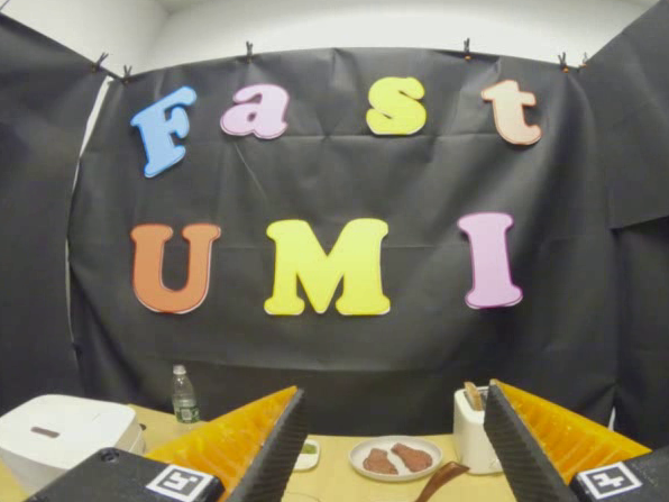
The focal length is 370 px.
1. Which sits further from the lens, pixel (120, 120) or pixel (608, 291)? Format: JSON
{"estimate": "pixel (120, 120)"}
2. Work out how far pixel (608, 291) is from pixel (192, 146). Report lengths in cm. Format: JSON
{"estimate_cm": 145.6}
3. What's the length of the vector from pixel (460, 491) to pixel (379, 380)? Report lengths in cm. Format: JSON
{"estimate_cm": 46.6}
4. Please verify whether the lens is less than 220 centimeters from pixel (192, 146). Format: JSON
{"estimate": true}
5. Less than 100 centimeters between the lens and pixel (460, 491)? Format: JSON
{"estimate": true}
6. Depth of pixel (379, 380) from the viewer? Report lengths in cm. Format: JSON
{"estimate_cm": 93.9}
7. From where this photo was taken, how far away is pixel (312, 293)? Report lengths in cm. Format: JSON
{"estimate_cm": 102.3}
